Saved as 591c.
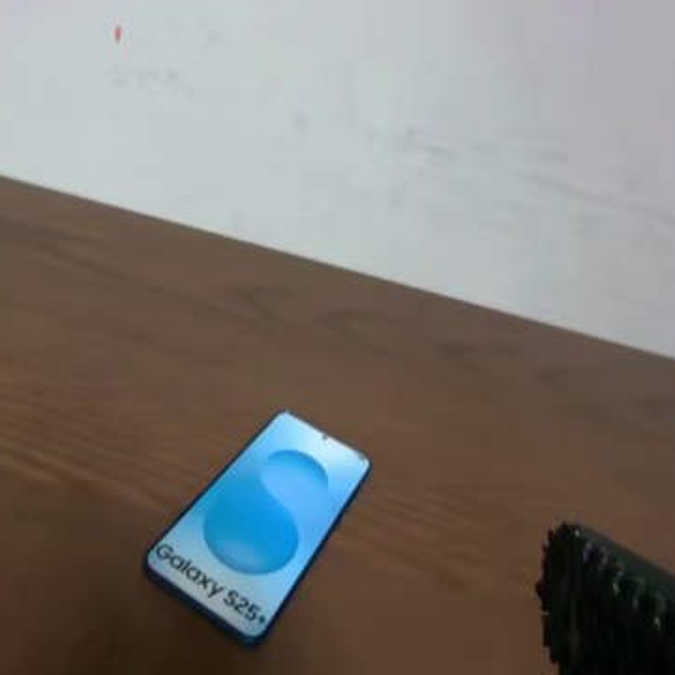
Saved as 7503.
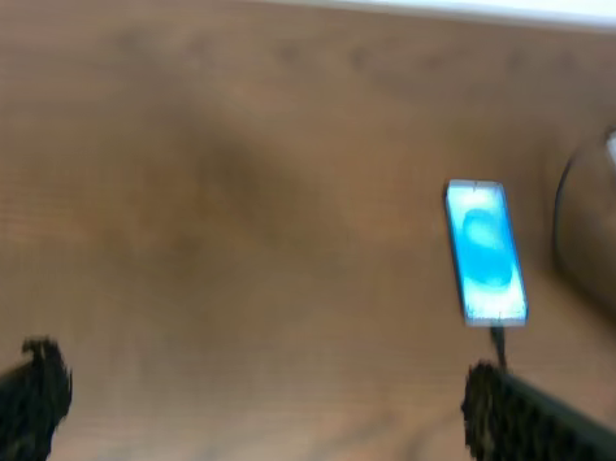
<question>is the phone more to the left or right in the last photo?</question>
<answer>right</answer>
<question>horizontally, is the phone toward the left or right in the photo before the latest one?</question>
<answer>left</answer>
